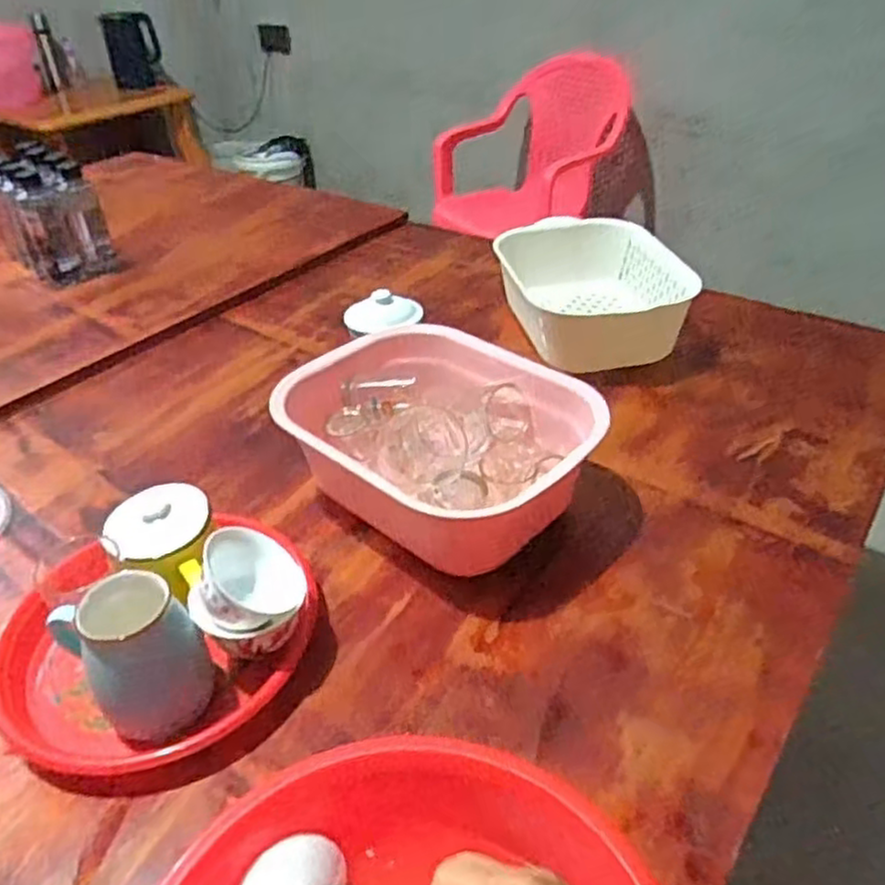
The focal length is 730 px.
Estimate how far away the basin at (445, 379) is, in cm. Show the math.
Opposite edges: (297, 368), (566, 510)
Actual size ≈ 29.8 cm
Size in pixels = sqrt((566 - 297)^2 + (510 - 368)^2) = 304 px
Distance = focal length * actual size / size in pixels = 730 * 29.8 / 304 = 71.6 cm
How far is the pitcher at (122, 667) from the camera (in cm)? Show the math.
Opposite edges: (93, 583), (189, 728)
Actual size ≈ 12.8 cm
Size in pixels = sqrt((189 - 93)^2 + (728 - 583)^2) = 174 px
Distance = focal length * actual size / size in pixels = 730 * 12.8 / 174 = 53.7 cm
